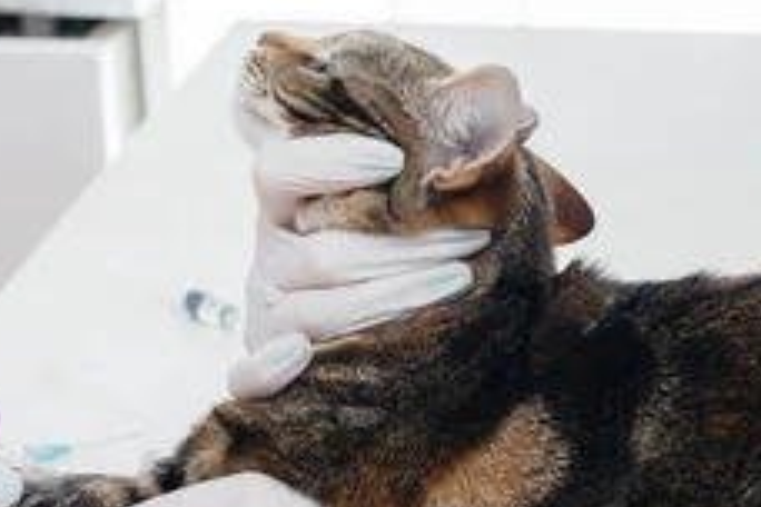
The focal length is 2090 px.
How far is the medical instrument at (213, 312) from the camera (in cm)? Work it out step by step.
Endpoints: (181, 302), (239, 317)
True span ≈ 3.8 cm
Span in pixels = √((239 - 181)² + (317 - 302)²) = 60 px
Distance from the camera = focal length × true span / span in pixels = 2090 × 3.8 / 60 = 132.4 cm
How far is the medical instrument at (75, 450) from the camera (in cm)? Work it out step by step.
Endpoints: (21, 454), (143, 438)
True span ≈ 6.8 cm
Span in pixels = √((143 - 21)² + (454 - 438)²) = 123 px
Distance from the camera = focal length × true span / span in pixels = 2090 × 6.8 / 123 = 115.5 cm
